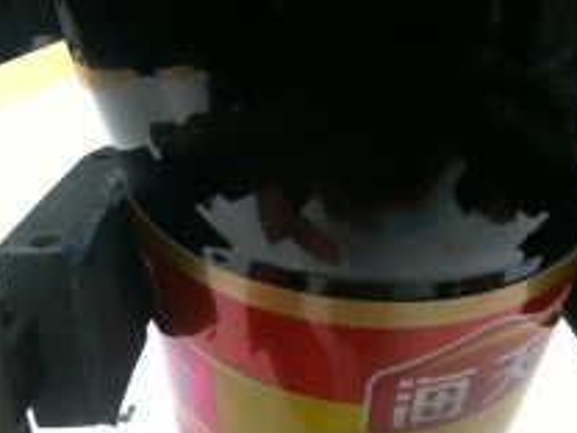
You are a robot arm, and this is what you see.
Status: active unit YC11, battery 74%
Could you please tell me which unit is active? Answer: YC11
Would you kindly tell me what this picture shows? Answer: It shows a close-up of a dark, glossy bottle with a red and yellow label, next to a black gripper part.
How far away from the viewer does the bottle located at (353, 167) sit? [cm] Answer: Roughly 6.0 centimeters from the viewpoint.
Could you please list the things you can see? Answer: A dark labelled bottle and a black gripper part.
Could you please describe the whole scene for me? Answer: A shiny, dark bottle fills most of the view, with reflections on its surface and a red, gold and yellow label bearing white Chinese characters. A black gripper part is at the left, and the background is mostly bright white.
